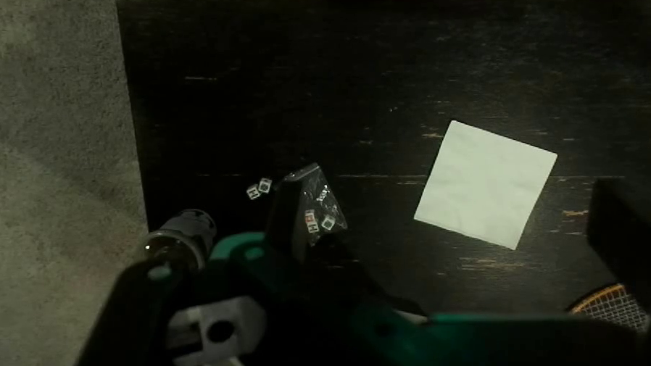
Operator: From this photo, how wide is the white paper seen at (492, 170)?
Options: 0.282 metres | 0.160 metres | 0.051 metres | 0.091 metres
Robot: 0.160 metres
